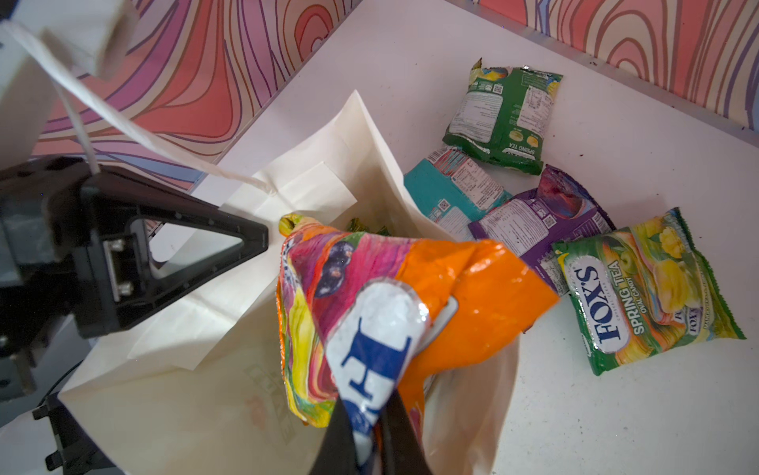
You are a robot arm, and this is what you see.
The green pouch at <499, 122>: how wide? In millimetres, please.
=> 120
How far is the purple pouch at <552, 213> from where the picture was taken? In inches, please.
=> 12.1
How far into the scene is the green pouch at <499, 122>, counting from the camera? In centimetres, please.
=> 36.8
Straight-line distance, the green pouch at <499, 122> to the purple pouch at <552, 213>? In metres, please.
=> 0.139
